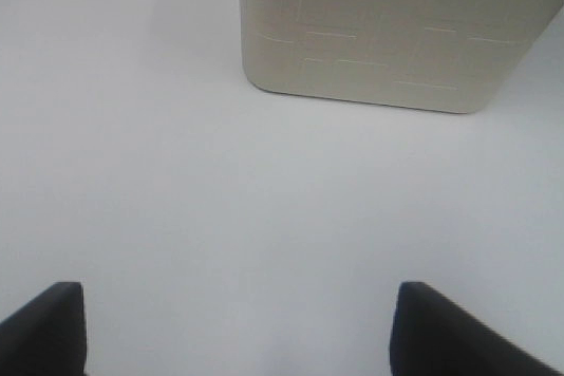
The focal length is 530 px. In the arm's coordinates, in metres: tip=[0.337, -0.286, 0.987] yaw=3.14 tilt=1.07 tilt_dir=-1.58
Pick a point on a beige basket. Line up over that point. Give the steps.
Beige basket: pixel (397, 33)
Spot straight below the gripper: below the picture
Error right in the picture ≈ 0.098 m
Error up in the picture ≈ 0.212 m
Picture right, in the arm's axes = (cos(yaw), sin(yaw)) = (cos(3.14), sin(3.14)) = (-1.000, 0.002)
Picture up, in the arm's axes = (-sin(yaw), cos(yaw)) = (-0.002, -1.000)
Move = error right × picture right + error up × picture up = 0.098 × (-1.000, 0.002) + 0.212 × (-0.002, -1.000) = (-0.098, -0.212) m
Target = tip + move = (0.337, -0.286) + (-0.098, -0.212) = (0.239, -0.498) m
Length of the move = √((-0.098)² + (-0.212)²) = 0.234 m
Already lined up (within 0.02 m)? 0.234 ≥ 0.02, so no
